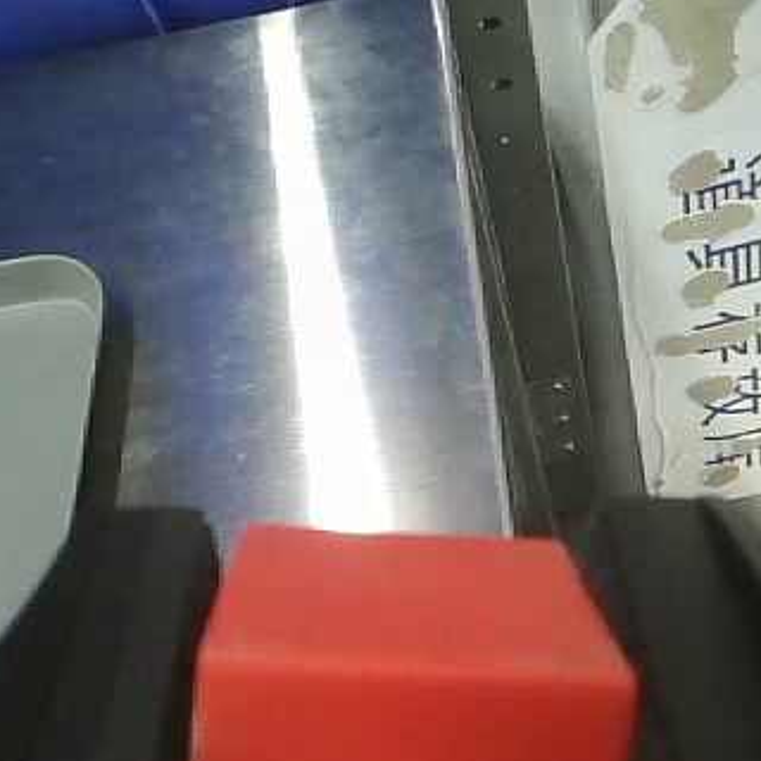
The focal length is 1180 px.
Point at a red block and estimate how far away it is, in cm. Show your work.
Position in the image: (417, 707)
Endpoints: (198, 699), (633, 699)
Size in pixels = 633 - 198 = 435 px
Physical size ~ 3.2 cm
Depth = focal length * physical size / size in pixels = 1180 * 3.2 / 435 = 8.7 cm
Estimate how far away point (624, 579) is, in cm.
10.0
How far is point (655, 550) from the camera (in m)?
0.104
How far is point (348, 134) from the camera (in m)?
0.491
